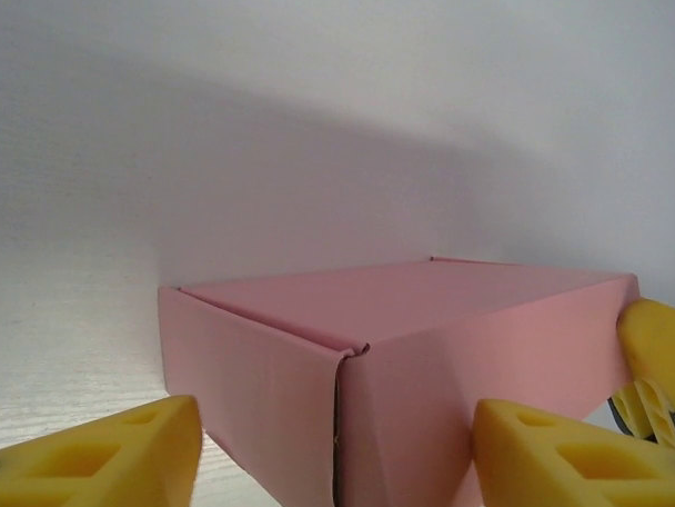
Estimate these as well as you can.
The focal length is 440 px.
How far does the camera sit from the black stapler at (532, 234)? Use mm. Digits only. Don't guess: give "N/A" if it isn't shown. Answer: N/A
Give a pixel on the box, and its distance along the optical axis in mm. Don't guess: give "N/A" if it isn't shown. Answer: (429, 358), 91 mm
